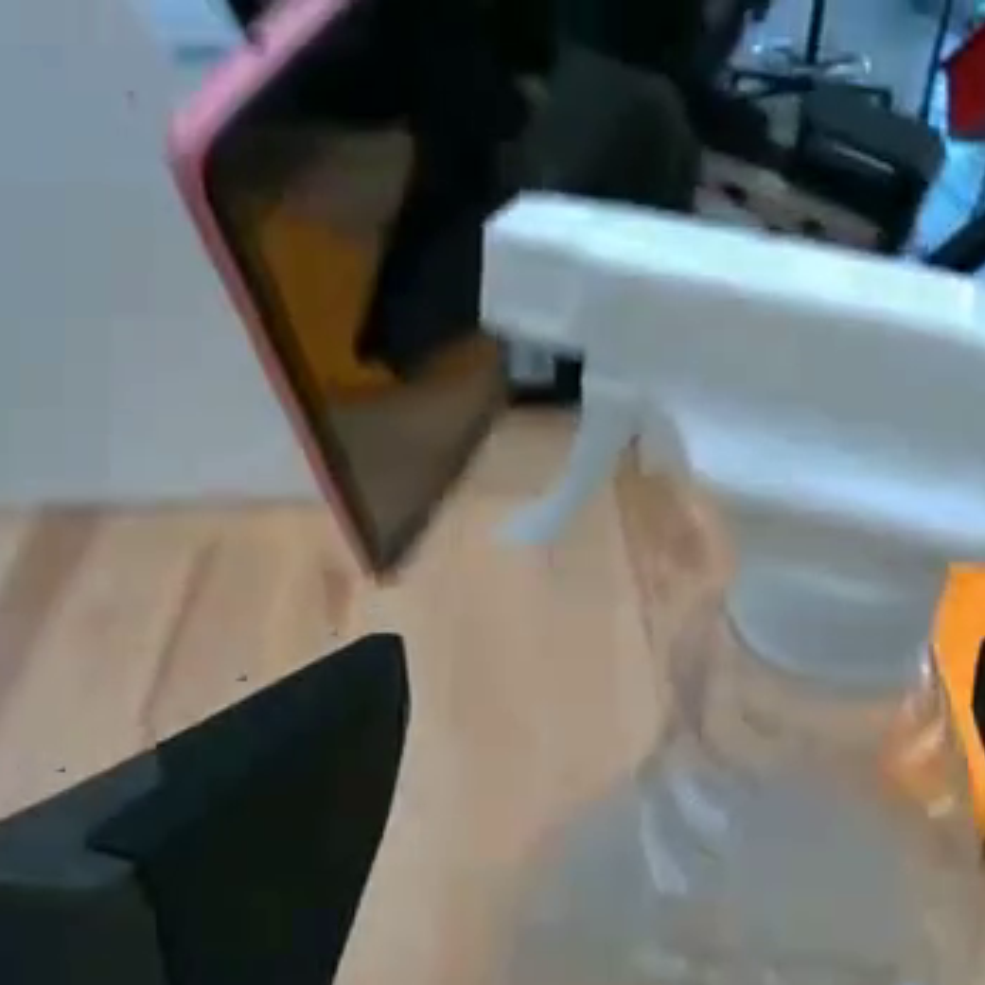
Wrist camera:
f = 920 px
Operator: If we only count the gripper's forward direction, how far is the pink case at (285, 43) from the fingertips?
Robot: ~3.5 inches
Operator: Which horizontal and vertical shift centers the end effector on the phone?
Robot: 2.6 inches left / 2.6 inches up
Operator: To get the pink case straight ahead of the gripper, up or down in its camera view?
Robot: up
